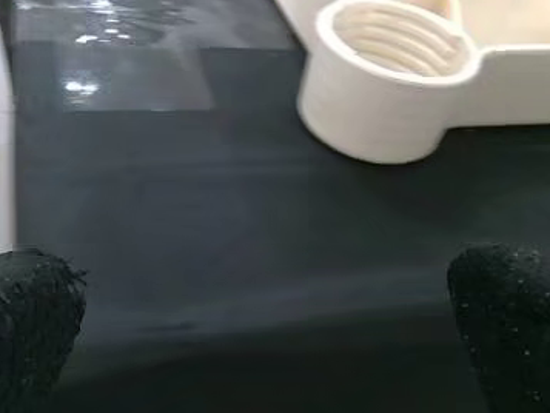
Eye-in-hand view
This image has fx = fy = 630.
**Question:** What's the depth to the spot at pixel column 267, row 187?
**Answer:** 199 mm

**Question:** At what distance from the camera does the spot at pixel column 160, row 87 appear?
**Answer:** 229 mm

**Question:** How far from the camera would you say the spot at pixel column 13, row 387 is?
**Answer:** 72 mm

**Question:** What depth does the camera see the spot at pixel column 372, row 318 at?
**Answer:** 170 mm

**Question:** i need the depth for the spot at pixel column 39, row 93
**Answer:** 216 mm

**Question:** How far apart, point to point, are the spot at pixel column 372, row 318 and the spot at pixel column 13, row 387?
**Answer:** 113 mm

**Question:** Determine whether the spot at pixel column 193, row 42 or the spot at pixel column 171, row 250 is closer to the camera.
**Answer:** the spot at pixel column 171, row 250

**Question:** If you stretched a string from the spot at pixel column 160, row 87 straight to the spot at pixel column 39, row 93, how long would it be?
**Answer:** 44 mm

